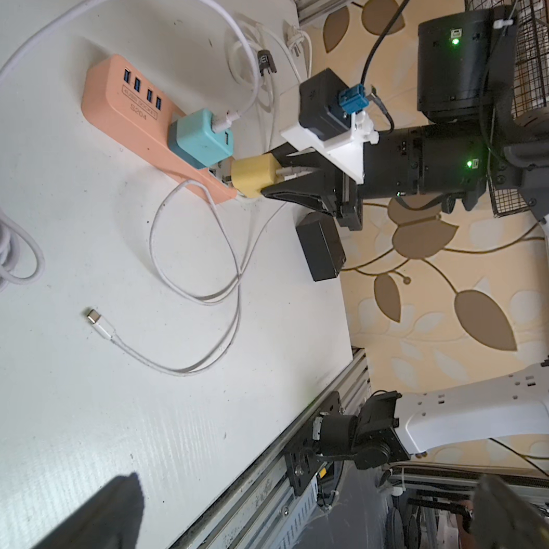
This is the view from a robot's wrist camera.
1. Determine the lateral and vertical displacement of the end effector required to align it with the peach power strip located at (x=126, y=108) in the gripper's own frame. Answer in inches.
5.7 inches to the left and 3.5 inches up
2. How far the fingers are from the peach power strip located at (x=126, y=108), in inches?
roughly 12.0 inches
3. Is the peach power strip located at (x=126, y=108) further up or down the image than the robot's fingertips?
up
